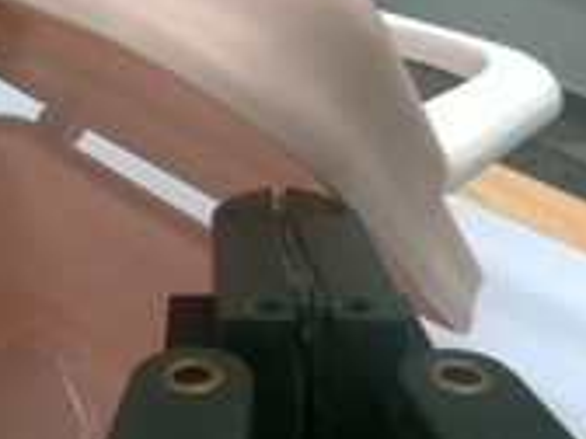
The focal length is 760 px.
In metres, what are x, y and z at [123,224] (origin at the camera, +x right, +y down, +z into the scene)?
(-0.066, 0.002, 0.288)

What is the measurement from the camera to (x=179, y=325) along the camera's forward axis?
86mm

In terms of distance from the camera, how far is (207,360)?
0.072 metres

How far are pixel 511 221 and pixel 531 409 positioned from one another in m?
0.455

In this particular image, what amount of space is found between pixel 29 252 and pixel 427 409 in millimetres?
304

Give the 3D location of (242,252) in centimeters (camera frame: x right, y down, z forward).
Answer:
(-0.6, 0.4, 9.1)

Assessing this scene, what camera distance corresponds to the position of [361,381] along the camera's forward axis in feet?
0.258

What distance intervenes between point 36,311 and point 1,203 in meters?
0.069

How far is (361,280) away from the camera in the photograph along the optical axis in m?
0.085

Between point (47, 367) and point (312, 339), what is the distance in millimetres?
307

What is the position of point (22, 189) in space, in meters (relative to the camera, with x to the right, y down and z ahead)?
(-0.118, -0.013, 0.319)

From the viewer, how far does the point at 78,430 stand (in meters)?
0.333

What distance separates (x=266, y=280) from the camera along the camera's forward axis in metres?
0.084

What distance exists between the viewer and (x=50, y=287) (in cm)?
35.2

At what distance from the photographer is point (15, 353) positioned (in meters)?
0.362

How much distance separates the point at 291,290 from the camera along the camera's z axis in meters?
0.083
